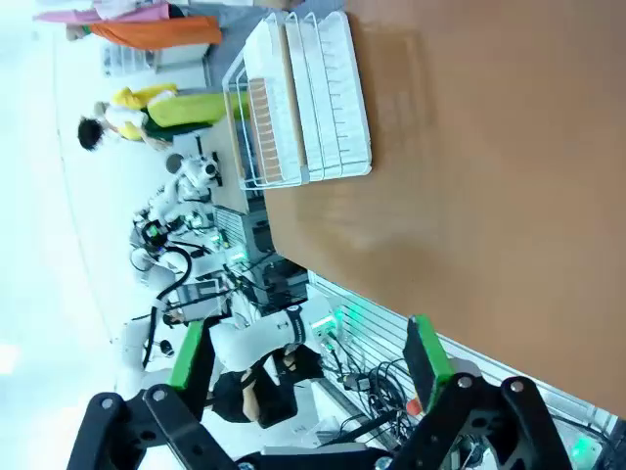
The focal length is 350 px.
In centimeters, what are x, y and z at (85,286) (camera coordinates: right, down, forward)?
(-324.0, 62.3, 430.3)

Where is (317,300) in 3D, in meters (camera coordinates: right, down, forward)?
(0.011, 0.185, 1.132)

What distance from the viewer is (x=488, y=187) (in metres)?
0.409

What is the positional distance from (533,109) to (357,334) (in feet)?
2.667

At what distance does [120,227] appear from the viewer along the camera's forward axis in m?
4.507

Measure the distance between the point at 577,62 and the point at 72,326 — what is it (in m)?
5.626

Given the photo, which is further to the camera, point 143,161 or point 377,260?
point 143,161

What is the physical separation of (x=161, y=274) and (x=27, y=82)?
479.1cm

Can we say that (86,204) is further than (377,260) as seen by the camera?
Yes

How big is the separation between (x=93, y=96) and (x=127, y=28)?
2.979 metres

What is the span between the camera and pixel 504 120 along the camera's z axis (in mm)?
360

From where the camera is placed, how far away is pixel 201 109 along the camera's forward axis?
255.4 cm

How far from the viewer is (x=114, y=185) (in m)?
4.406

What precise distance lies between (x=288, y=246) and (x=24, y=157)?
15.598 ft

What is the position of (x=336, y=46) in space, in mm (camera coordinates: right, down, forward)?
(41, -349, 569)

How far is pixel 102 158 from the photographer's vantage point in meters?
4.276

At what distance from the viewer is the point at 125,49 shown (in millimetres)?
4360

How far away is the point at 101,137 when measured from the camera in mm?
2336

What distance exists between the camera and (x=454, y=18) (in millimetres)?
371

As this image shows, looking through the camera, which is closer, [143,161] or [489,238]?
[489,238]

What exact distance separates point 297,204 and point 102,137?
221.9 centimetres

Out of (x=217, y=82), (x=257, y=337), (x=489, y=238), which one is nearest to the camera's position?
(x=489, y=238)

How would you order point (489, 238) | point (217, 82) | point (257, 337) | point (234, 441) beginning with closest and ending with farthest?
point (489, 238) → point (257, 337) → point (234, 441) → point (217, 82)
